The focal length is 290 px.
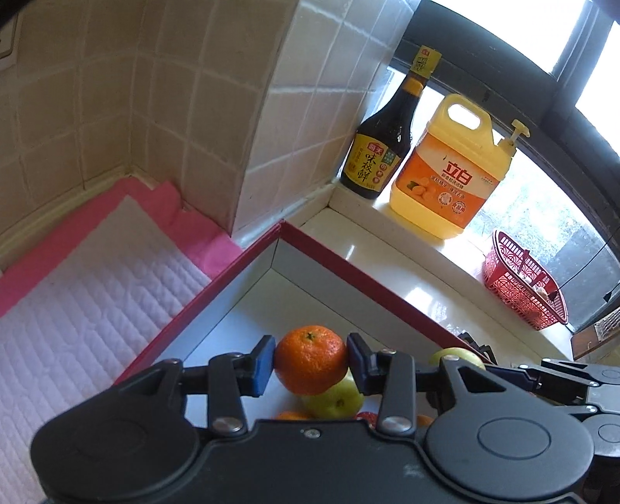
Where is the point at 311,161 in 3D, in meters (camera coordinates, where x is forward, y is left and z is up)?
(0.339, 0.000, 0.136)

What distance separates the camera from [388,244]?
0.471 m

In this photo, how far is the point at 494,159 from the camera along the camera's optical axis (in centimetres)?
33.7

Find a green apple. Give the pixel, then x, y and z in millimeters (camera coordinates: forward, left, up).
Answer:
(336, 399), at (185, -17, -88)

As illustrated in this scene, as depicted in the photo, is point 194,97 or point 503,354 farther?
point 503,354

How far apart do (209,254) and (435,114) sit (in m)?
0.355

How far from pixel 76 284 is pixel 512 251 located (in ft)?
2.125

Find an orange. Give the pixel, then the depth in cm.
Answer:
[311,359], 12.6 cm

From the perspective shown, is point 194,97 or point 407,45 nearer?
point 194,97

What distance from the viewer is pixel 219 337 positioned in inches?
8.92

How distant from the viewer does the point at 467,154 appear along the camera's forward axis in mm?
345

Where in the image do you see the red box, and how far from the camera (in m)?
(329, 254), 0.229 m

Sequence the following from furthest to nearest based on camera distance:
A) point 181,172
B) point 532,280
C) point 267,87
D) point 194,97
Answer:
point 532,280 → point 181,172 → point 194,97 → point 267,87

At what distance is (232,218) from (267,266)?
0.191ft

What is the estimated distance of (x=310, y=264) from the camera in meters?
0.248

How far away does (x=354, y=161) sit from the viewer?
1.392ft

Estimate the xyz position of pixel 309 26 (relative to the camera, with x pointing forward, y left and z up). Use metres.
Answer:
(0.157, 0.001, 0.183)

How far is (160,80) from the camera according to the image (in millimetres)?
212

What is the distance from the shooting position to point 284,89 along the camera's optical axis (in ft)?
0.641

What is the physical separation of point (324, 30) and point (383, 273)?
1.078 ft
